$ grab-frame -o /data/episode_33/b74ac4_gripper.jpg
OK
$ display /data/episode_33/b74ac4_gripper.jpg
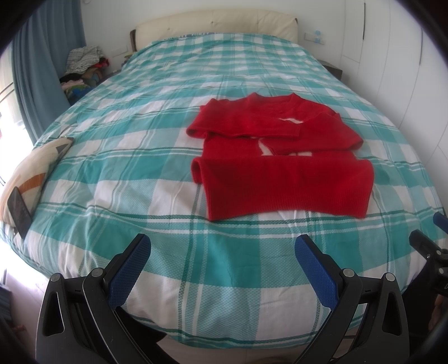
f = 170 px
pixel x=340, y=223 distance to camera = 22.4 centimeters.
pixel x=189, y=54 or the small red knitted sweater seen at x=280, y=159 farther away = Pixel x=189, y=54.
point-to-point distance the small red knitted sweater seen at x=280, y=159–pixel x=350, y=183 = 13.9 centimeters.
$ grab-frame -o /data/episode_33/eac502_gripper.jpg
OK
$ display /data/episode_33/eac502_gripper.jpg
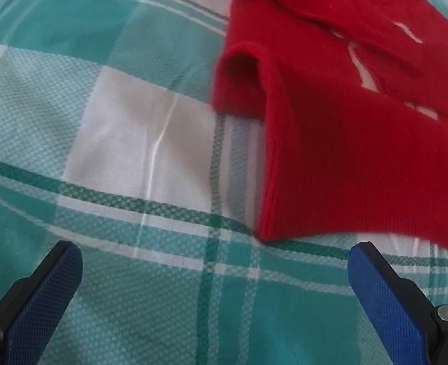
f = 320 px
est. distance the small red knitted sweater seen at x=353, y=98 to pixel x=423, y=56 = 19.4 centimeters.
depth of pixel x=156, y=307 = 13.3 centimeters.
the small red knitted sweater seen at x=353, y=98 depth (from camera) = 19.5 centimeters.
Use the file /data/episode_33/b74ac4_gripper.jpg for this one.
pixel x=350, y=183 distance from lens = 24.1 centimeters.
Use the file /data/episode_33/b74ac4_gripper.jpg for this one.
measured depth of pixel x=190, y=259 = 20.6 centimeters.
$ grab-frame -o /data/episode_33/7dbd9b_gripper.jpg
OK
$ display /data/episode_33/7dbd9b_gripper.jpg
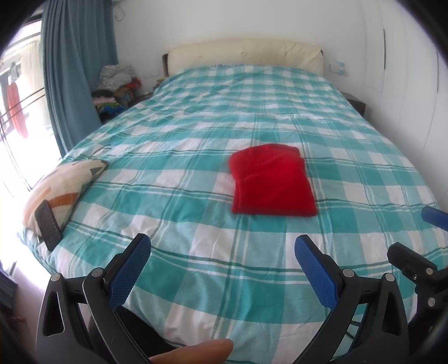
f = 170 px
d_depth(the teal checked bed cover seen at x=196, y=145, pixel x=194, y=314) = 36.2 centimeters.
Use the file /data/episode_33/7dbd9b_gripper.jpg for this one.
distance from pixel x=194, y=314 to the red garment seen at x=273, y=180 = 30.7 centimeters.
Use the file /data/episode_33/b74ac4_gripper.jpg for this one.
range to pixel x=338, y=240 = 20.6 centimeters.
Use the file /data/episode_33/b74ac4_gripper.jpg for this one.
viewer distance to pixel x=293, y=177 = 26.8 centimeters.
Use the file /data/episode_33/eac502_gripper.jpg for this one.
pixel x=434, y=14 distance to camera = 35.5 centimeters.
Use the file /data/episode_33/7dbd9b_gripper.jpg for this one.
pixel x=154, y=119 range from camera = 84.1 centimeters.
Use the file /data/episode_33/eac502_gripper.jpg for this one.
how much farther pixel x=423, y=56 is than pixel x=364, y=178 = 10.1 centimeters.
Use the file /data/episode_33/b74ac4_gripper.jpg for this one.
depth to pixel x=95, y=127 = 48.0 centimeters.
